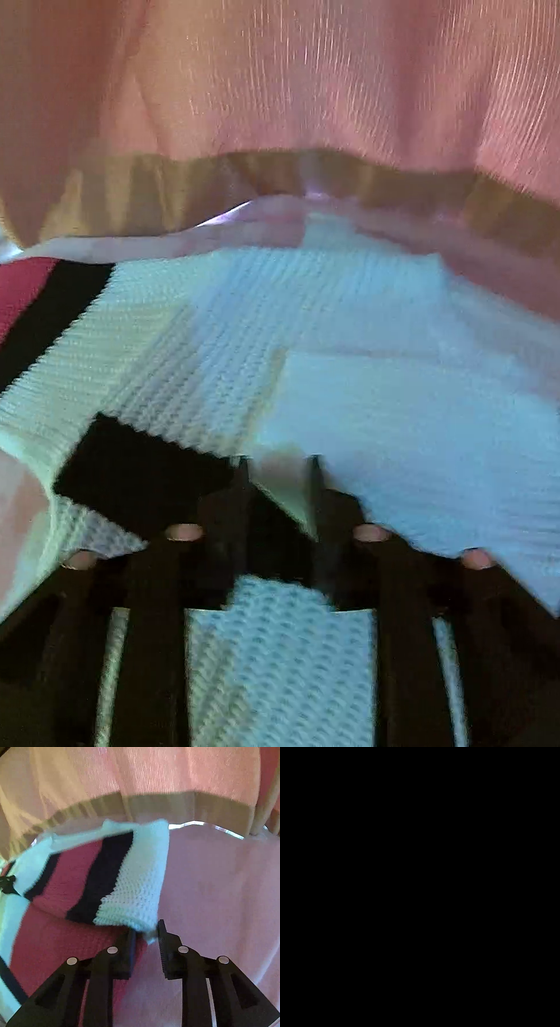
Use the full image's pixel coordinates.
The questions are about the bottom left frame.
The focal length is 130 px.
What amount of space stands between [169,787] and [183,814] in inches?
2.21

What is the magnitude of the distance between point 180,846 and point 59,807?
0.297 m

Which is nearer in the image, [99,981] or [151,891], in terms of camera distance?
[99,981]

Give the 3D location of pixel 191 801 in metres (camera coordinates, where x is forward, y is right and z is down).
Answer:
(0.175, 0.082, -0.142)

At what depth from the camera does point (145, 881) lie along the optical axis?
12.1 centimetres

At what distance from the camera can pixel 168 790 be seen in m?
0.165

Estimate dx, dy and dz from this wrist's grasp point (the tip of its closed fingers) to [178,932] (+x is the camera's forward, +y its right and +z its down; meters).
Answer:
(0.012, 0.036, 0.012)

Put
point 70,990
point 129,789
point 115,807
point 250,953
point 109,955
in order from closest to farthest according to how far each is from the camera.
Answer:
point 70,990 < point 109,955 < point 250,953 < point 129,789 < point 115,807

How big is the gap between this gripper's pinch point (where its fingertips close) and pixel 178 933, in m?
0.040

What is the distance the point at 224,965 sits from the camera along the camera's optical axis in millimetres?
55

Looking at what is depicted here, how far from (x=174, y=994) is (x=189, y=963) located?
0.256ft

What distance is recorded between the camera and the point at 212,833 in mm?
211

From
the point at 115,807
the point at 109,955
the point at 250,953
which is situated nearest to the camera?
the point at 109,955

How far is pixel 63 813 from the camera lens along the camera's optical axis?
0.260 meters

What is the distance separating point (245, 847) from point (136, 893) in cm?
23.9

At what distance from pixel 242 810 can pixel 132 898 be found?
0.719 ft

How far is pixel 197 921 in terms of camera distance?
5.63 inches

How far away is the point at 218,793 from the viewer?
0.140m

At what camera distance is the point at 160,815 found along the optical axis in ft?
0.669

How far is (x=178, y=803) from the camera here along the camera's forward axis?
0.181 metres

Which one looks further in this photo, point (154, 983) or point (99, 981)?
point (154, 983)

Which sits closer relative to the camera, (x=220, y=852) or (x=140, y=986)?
(x=140, y=986)

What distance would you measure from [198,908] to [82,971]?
142mm

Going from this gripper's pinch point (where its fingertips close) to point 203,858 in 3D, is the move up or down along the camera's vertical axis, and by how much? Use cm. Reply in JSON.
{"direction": "up", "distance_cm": 8.8}

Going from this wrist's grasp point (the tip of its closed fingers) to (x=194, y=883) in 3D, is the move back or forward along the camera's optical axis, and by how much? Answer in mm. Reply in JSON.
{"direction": "forward", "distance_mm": 45}

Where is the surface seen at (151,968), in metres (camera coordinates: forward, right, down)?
(0.122, 0.011, 0.087)

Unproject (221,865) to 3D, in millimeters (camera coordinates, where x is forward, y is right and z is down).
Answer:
(183, 131, -36)
